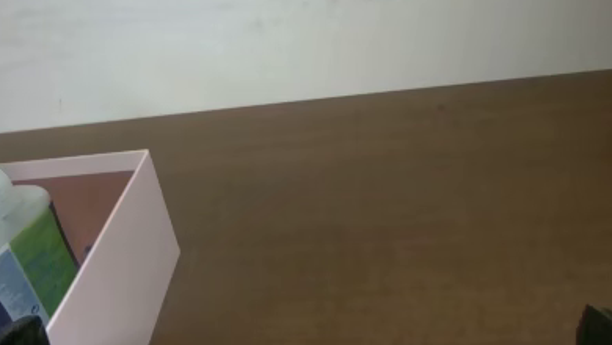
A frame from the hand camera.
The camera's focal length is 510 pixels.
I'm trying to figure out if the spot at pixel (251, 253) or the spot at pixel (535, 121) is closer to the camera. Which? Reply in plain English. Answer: Between the spot at pixel (251, 253) and the spot at pixel (535, 121), the one more in the foreground is the spot at pixel (251, 253).
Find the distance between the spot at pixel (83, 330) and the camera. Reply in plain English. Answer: Measured from the camera, the spot at pixel (83, 330) is 0.242 m away.
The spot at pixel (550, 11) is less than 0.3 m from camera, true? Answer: no
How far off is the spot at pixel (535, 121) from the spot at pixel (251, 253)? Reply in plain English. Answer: The direct distance between the spot at pixel (251, 253) and the spot at pixel (535, 121) works out to 0.320 m.
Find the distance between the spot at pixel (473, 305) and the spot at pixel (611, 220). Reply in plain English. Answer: The spot at pixel (473, 305) and the spot at pixel (611, 220) sit about 0.138 m from each other.
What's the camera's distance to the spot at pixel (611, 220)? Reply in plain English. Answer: The depth of the spot at pixel (611, 220) is 0.373 m.
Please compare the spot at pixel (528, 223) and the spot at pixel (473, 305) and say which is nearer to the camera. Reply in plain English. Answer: Comparing how far the spot at pixel (528, 223) and the spot at pixel (473, 305) are from the camera, the nearer is the spot at pixel (473, 305).
